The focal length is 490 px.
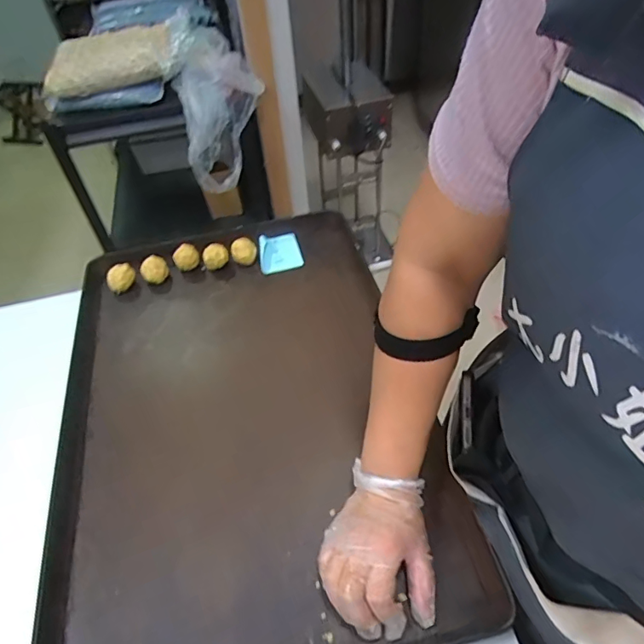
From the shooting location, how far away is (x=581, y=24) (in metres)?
0.176

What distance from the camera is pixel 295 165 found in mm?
1540

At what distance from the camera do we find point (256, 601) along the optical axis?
44.2 centimetres

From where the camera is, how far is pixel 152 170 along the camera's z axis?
178.6cm

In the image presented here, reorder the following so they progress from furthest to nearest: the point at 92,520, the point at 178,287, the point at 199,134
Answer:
the point at 199,134, the point at 178,287, the point at 92,520

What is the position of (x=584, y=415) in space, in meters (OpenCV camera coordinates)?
(0.133, 0.047, 0.250)

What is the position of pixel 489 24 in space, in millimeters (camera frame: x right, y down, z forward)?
(85, -151, 252)

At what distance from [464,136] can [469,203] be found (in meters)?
0.042

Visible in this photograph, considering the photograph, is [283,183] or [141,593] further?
[283,183]

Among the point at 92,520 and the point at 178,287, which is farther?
the point at 178,287

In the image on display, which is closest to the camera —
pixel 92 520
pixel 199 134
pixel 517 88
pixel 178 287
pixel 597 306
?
pixel 597 306

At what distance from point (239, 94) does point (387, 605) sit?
1181 millimetres

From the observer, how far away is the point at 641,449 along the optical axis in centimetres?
22.3

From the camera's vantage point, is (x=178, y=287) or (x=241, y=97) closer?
(x=178, y=287)

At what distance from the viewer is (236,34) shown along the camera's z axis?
1.405m

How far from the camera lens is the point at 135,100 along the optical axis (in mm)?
1284

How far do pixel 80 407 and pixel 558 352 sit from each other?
21.48 inches

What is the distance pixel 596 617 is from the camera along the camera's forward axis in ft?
1.070

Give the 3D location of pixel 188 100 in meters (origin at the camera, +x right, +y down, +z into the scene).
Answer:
(-0.319, -0.528, 1.175)

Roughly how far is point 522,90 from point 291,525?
1.397ft

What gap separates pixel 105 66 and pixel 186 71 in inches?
8.04

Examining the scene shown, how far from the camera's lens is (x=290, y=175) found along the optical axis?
155.8 cm

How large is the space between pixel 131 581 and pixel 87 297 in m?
0.415
